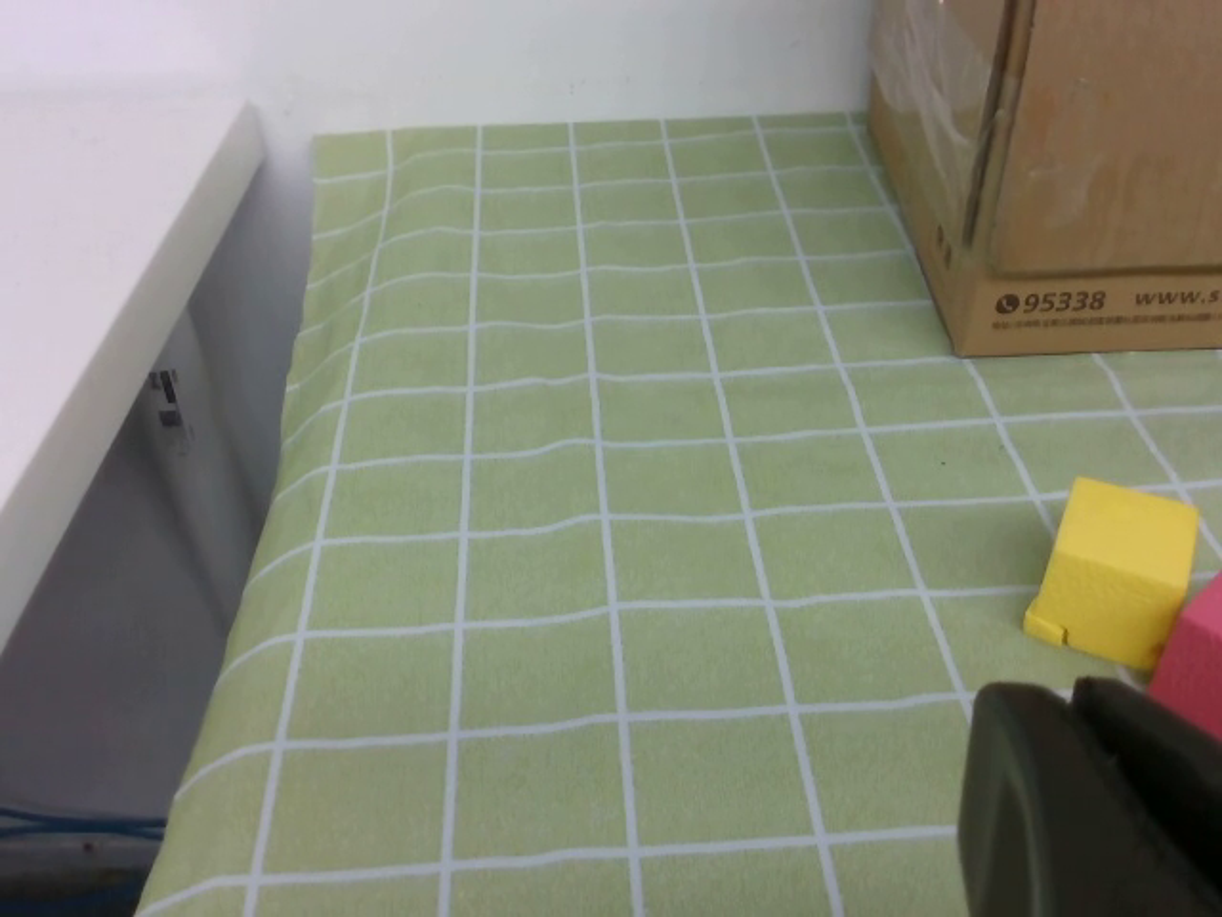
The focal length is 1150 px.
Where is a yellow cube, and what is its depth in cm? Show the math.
Position in the image: (1114, 591)
Edge pixels: (1089, 653), (1142, 493)
Size in the image = sqrt((1142 - 1089)**2 + (653 - 493)**2) = 169 px
Actual size ~ 4.9 cm
Distance from the camera = focal length * actual size / size in the image = 1150 * 4.9 / 169 = 33.3 cm
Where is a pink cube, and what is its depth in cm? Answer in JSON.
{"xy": [1186, 682], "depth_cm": 31.9}
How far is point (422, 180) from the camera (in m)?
0.597
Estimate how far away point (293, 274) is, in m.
0.697
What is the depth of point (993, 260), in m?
0.422
